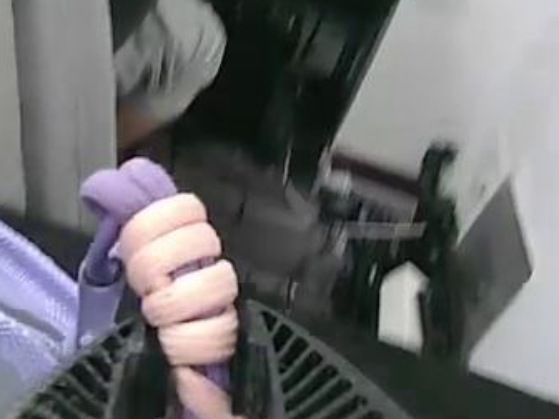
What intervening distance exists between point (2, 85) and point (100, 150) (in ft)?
0.438

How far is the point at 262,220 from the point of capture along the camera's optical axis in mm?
1516

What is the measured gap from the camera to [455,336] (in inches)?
44.14

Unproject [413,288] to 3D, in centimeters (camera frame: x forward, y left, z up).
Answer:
(124.6, -21.9, -12.9)

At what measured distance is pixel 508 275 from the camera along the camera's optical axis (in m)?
1.101

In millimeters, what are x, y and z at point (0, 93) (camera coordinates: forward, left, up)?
(581, 218, 91)

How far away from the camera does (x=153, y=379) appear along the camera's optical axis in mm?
125

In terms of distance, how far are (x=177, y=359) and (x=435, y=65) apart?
155.2cm

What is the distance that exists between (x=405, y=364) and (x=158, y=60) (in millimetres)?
669

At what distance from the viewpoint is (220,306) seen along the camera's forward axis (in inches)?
5.14

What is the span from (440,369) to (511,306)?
0.631 m

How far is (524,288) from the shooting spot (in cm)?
105.3

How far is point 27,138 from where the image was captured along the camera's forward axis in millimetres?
636

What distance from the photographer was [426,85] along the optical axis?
1631mm

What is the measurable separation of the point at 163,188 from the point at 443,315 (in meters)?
1.073

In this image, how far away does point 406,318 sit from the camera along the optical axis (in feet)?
3.878

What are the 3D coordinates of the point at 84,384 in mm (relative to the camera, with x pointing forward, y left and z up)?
(112, 29, -26)
